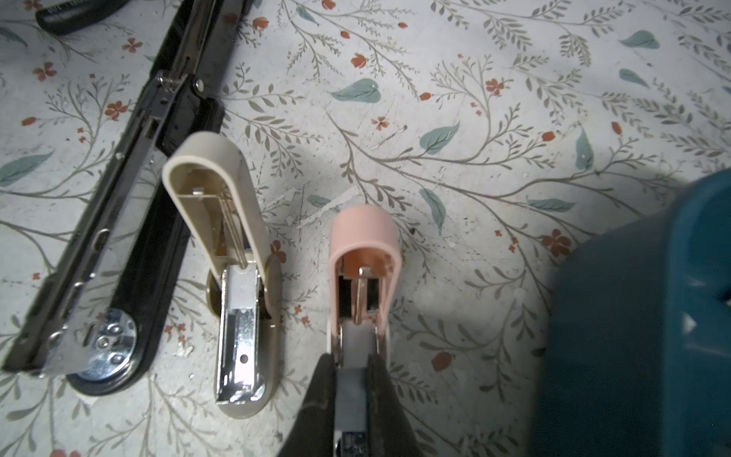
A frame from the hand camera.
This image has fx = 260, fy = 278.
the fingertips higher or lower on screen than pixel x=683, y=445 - higher
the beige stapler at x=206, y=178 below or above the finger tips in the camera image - above
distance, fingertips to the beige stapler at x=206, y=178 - 79 millimetres
